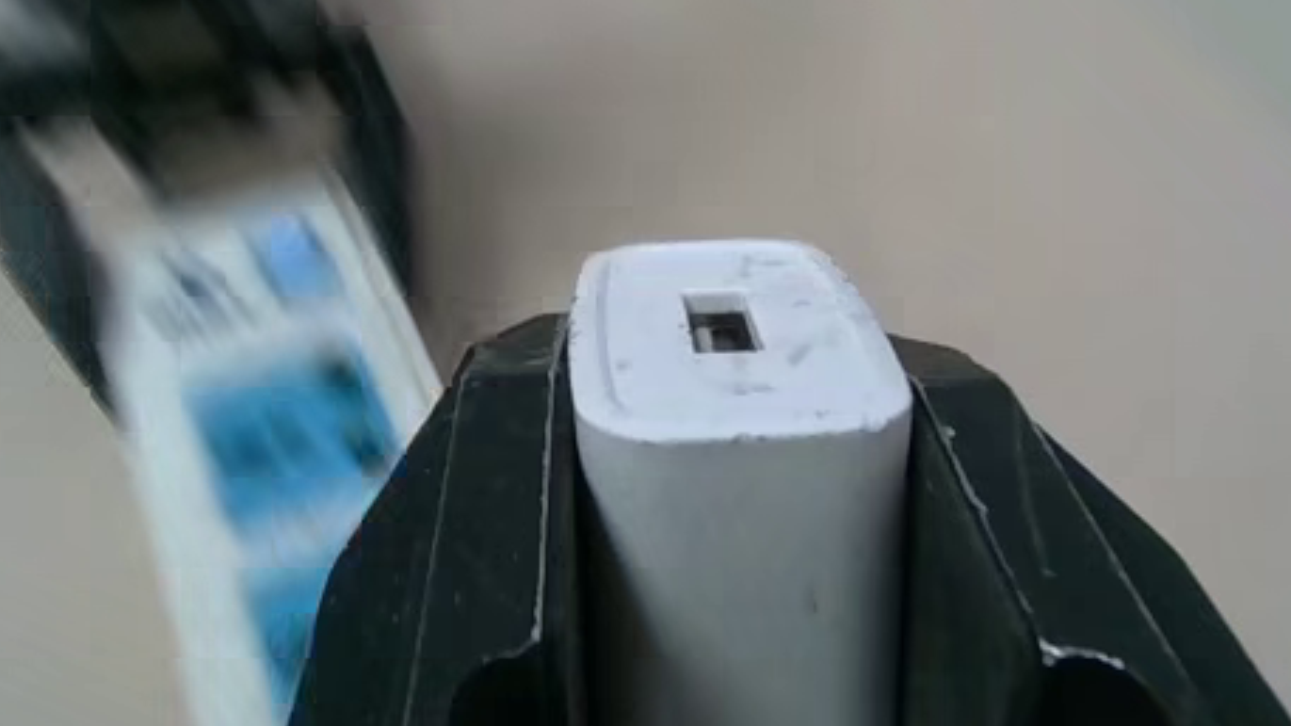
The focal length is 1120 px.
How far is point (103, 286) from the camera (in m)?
0.239
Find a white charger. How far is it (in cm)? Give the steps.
Pixel: (738, 478)
Edges: (597, 564), (899, 564)
Size in the image = 899 - 597 = 302 px
Real size ≈ 2.0 cm
Distance = focal length × real size / size in the image = 1120 × 2.0 / 302 = 7.4 cm
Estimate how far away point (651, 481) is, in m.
0.069
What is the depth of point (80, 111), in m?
0.242
